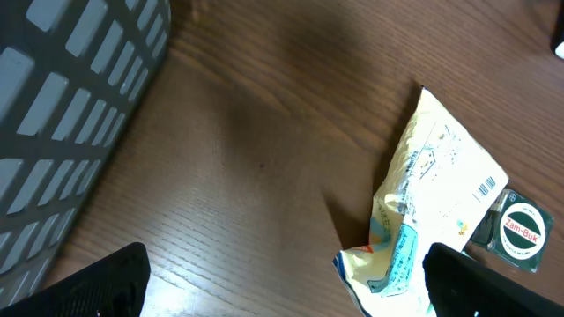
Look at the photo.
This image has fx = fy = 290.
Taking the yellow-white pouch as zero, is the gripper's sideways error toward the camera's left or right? Left.
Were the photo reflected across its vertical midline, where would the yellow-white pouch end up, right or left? Left.
